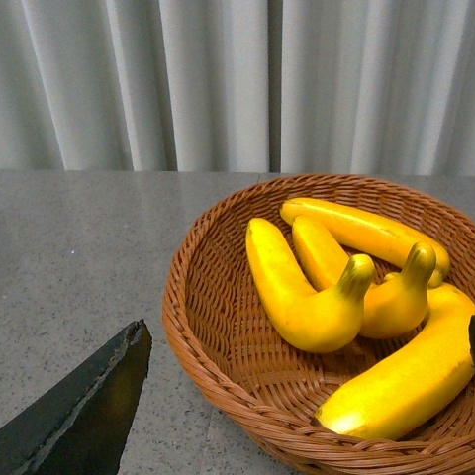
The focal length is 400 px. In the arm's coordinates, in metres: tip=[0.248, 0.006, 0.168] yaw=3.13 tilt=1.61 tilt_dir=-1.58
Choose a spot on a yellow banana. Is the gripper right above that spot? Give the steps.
Yellow banana: at (387, 401)
Spot straight below the gripper: below the picture
Offset right in the picture ≈ 0.055 m
Offset up in the picture ≈ 0.070 m
Picture right, in the arm's axes = (cos(yaw), sin(yaw)) = (cos(3.13), sin(3.13)) = (-1.000, 0.012)
Picture up, in the arm's axes = (-sin(yaw), cos(yaw)) = (-0.012, -1.000)
Move = offset right × picture right + offset up × picture up = 0.055 × (-1.000, 0.012) + 0.070 × (-0.012, -1.000) = (-0.056, -0.069) m
New position = tip + move = (0.248, 0.006) + (-0.056, -0.069) = (0.192, -0.063) m
Distance to move = √((-0.056)² + (-0.069)²) = 0.089 m
Lined up (within 0.02 m)? 0.089 ≥ 0.02, so no
